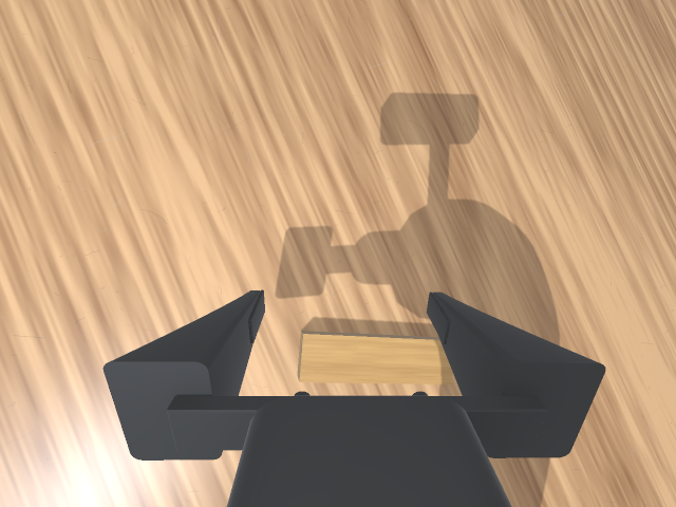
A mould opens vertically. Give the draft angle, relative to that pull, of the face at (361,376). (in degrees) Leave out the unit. 90
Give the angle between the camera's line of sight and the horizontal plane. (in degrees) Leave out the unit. 76
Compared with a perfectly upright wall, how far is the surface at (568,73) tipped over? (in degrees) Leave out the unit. 90
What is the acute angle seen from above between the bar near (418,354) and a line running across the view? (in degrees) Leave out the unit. 4
